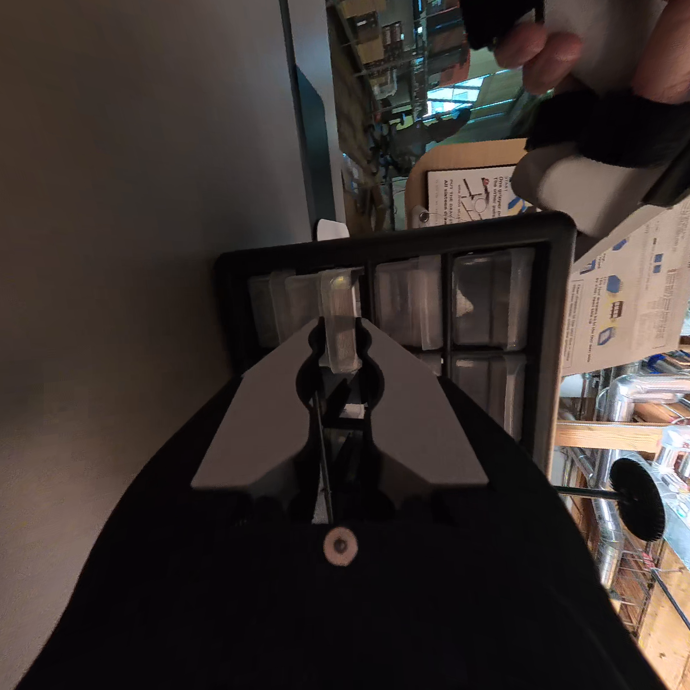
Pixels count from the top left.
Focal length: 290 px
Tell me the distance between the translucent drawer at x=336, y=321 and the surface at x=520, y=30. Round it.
roughly 14 centimetres

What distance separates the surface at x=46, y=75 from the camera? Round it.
roughly 12 centimetres

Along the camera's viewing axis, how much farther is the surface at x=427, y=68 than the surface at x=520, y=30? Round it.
roughly 352 centimetres

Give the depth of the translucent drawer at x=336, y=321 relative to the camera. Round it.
roughly 15 centimetres

